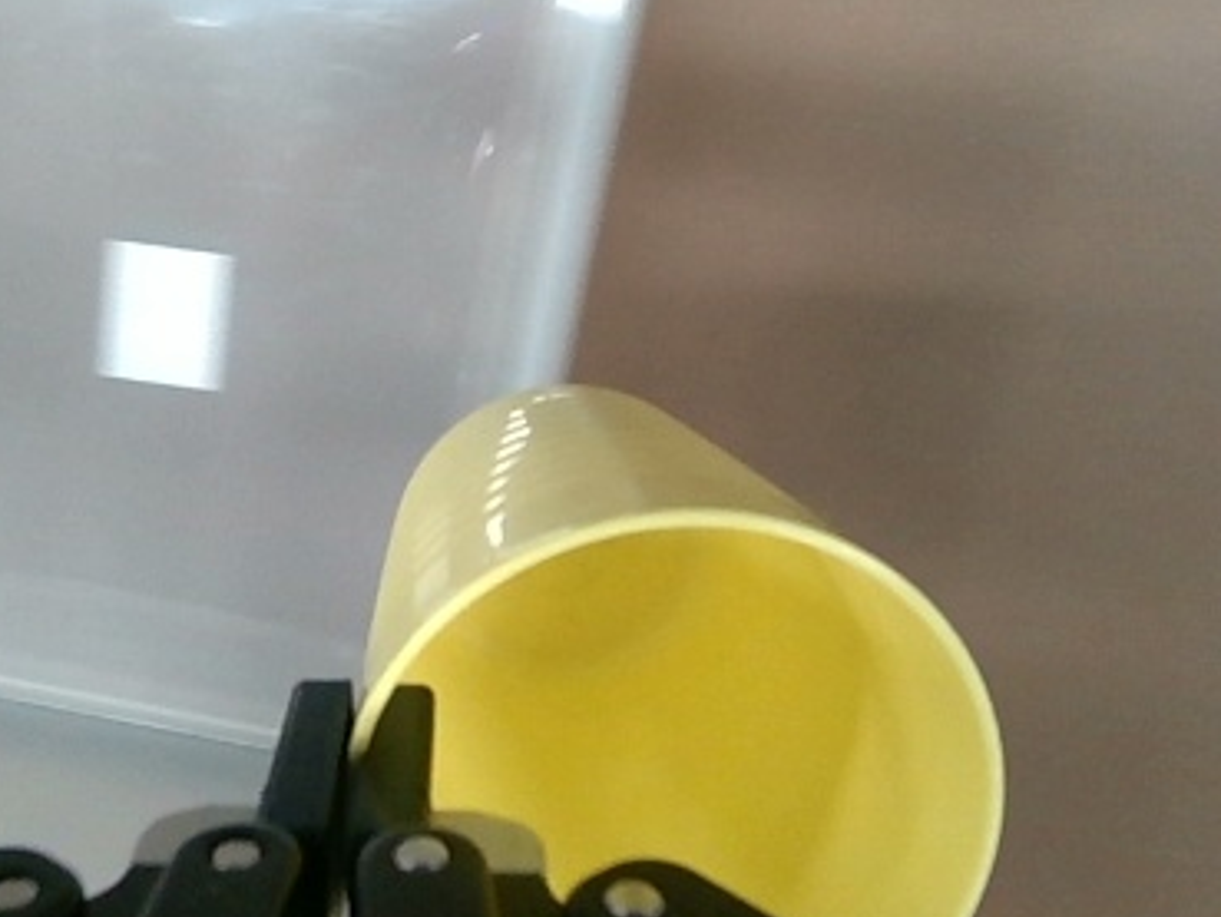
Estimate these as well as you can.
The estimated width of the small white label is 4.1 cm.
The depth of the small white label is 41.8 cm.
